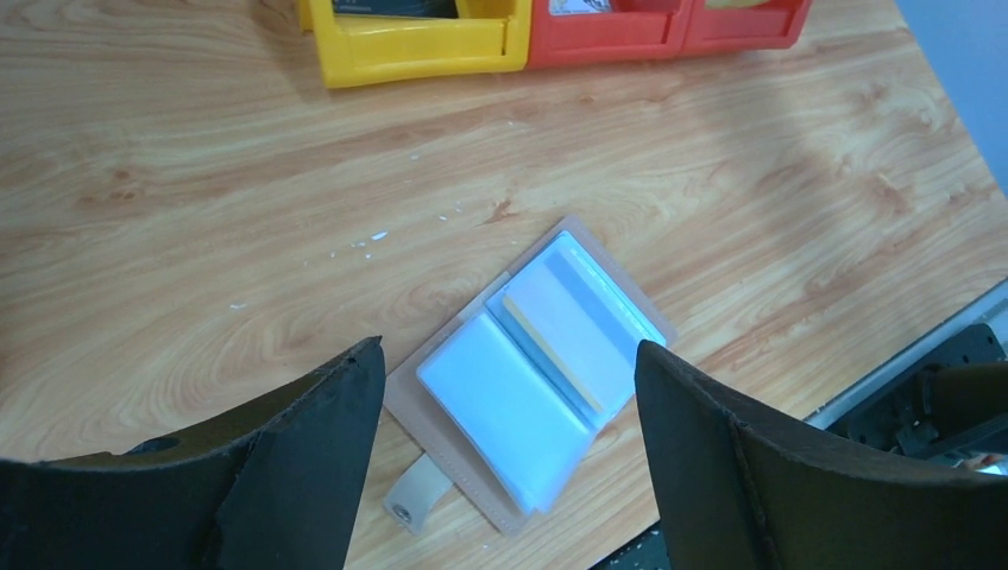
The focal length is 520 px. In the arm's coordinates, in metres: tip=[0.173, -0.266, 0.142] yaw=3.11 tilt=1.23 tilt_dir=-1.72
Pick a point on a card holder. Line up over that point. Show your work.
Card holder: pixel (505, 394)
Spot straight below the gripper: (439, 391)
Error right in the picture ≈ 0.036 m
Error up in the picture ≈ 0.001 m
Picture right, in the arm's axes = (cos(yaw), sin(yaw)) = (cos(3.11), sin(3.11)) = (-1.000, 0.032)
Picture up, in the arm's axes = (-sin(yaw), cos(yaw)) = (-0.032, -1.000)
Move = error right × picture right + error up × picture up = 0.036 × (-1.000, 0.032) + 0.001 × (-0.032, -1.000) = (-0.036, 0.000) m
New position = tip + move = (0.173, -0.266) + (-0.036, 0.000) = (0.137, -0.266) m
Distance to move = √((-0.036)² + 0.000²) = 0.036 m
Lined up before the move (within 0.02 m)? 0.036 ≥ 0.02, so no
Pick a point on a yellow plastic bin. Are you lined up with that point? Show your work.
Yellow plastic bin: pixel (376, 48)
Spot straight below the gripper: (439, 391)
Error right in the picture ≈ -0.047 m
Error up in the picture ≈ 0.174 m
Picture right, in the arm's axes = (cos(yaw), sin(yaw)) = (cos(3.11), sin(3.11)) = (-1.000, 0.032)
Picture up, in the arm's axes = (-sin(yaw), cos(yaw)) = (-0.032, -1.000)
Move = error right × picture right + error up × picture up = -0.047 × (-1.000, 0.032) + 0.174 × (-0.032, -1.000) = (0.041, -0.176) m
New position = tip + move = (0.173, -0.266) + (0.041, -0.176) = (0.214, -0.442) m
Distance to move = √(0.041² + (-0.176)²) = 0.181 m
Lined up (within 0.02 m)? 0.181 ≥ 0.02, so no
